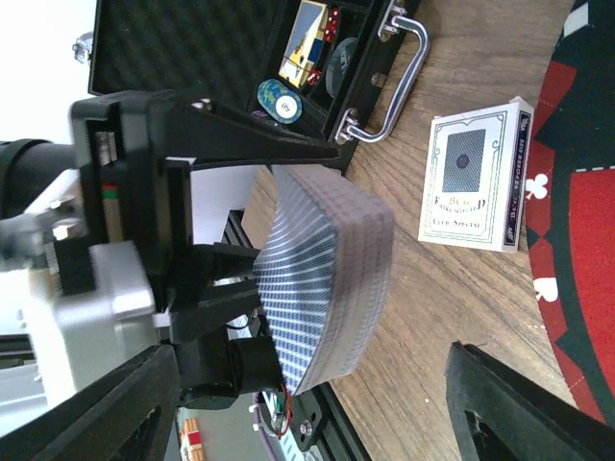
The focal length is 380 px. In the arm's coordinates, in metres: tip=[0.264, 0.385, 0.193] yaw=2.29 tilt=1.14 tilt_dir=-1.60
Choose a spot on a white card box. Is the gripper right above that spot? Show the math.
White card box: pixel (479, 148)
Where the gripper would land: (610, 343)
Error right in the picture ≈ -0.045 m
Error up in the picture ≈ 0.117 m
Picture right, in the arm's axes = (cos(yaw), sin(yaw)) = (cos(2.29), sin(2.29)) = (-0.659, 0.752)
Picture up, in the arm's axes = (-sin(yaw), cos(yaw)) = (-0.752, -0.659)
Move = error right × picture right + error up × picture up = -0.045 × (-0.659, 0.752) + 0.117 × (-0.752, -0.659) = (-0.058, -0.111) m
Target = tip + move = (0.264, 0.385) + (-0.058, -0.111) = (0.206, 0.274) m
Distance to move = √((-0.058)² + (-0.111)²) = 0.125 m
Lined up (within 0.02 m)? 0.125 ≥ 0.02, so no
